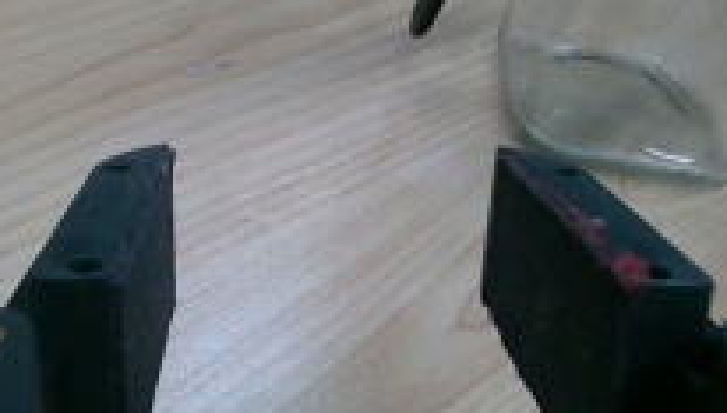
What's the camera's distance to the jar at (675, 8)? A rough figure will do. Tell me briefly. Approximately 20 cm.
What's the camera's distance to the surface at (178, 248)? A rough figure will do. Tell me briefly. Approximately 18 cm.
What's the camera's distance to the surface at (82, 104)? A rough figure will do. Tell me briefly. Approximately 20 cm.
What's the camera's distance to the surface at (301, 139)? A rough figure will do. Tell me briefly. Approximately 21 cm.
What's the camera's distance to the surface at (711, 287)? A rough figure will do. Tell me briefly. Approximately 7 cm.
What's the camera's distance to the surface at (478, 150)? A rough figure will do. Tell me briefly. Approximately 23 cm.
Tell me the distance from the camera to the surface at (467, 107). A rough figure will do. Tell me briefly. About 24 cm.
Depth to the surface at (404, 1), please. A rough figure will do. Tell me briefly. Close to 28 cm.
